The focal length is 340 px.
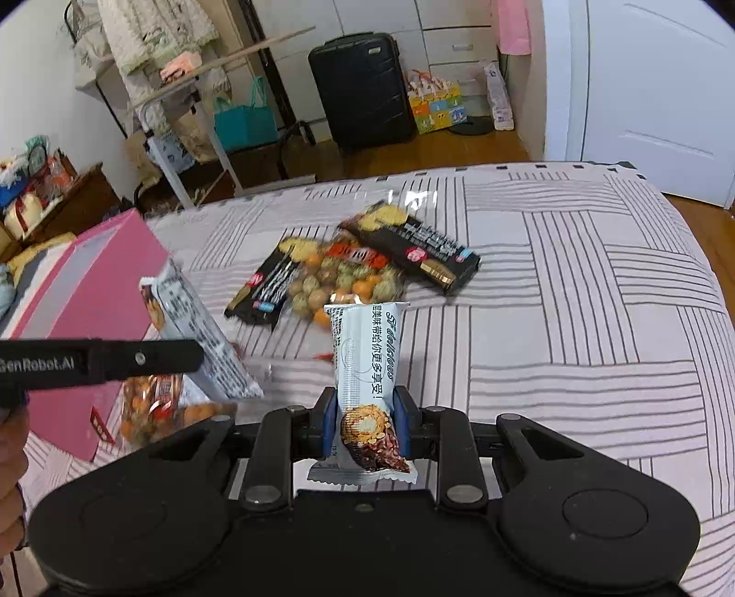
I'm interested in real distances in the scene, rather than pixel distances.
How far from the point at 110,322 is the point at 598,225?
53.4cm

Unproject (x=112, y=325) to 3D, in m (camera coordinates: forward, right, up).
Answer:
(0.305, -0.277, -0.008)

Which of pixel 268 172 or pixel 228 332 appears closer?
pixel 228 332

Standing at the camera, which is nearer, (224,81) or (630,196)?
(630,196)

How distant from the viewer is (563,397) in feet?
0.656

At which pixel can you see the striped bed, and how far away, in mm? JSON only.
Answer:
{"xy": [574, 321], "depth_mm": 232}

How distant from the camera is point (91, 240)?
39.6 cm

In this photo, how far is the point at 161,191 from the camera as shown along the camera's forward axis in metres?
1.630

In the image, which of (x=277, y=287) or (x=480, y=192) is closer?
(x=277, y=287)

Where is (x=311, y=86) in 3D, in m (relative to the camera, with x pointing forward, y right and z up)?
(1.373, -0.254, 1.127)

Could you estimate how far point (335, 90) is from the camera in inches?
47.87

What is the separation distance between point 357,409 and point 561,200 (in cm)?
34.5

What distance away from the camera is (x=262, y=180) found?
140.2cm

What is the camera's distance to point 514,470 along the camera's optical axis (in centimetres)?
7.1

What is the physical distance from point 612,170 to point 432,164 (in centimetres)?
101.9

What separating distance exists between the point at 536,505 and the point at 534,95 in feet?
4.451

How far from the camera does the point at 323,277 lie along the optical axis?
294mm

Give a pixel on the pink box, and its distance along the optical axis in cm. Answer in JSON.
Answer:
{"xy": [92, 294], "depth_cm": 27.7}

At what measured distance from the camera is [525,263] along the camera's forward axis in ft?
0.915
